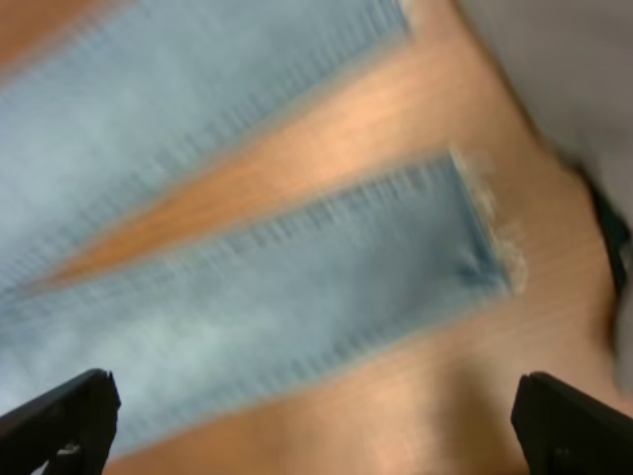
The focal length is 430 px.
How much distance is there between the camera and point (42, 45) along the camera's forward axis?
391 mm

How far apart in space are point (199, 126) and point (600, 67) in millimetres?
304

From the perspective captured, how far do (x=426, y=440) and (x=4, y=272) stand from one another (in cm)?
46.8

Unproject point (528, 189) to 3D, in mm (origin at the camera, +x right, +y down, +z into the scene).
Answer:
(165, -38, 332)

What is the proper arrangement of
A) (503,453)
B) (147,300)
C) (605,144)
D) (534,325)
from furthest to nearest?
1. (147,300)
2. (503,453)
3. (534,325)
4. (605,144)

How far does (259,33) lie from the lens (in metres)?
0.349

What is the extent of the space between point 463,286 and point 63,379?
43.5cm

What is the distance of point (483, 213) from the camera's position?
0.343 meters

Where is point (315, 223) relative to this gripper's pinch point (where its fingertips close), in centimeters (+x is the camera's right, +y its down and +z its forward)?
(0.0, -4.7, 27.8)

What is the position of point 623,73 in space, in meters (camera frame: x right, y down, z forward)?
(0.194, -0.104, 0.268)

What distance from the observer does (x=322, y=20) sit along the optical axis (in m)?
0.337

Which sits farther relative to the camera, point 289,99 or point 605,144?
point 289,99

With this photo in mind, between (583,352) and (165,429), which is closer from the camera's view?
(583,352)

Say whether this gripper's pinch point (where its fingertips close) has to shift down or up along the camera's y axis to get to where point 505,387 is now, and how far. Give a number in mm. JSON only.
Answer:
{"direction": "down", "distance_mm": 95}

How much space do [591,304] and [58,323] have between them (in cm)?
51.1

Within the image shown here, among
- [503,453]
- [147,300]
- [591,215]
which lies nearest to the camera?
[591,215]

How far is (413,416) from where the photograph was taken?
393mm

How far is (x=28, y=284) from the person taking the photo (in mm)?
454

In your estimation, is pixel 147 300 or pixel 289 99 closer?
pixel 289 99

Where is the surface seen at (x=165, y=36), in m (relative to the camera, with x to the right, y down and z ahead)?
(-0.130, -0.174, 0.366)

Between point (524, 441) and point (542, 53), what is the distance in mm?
264

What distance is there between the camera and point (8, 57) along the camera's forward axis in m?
0.401

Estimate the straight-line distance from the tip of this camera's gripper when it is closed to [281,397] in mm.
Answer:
347

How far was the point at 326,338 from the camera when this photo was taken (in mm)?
395

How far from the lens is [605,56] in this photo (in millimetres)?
268

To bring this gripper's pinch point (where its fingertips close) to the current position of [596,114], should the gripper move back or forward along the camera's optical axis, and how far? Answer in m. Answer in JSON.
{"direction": "forward", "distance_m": 0.183}

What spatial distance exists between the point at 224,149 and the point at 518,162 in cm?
24.3
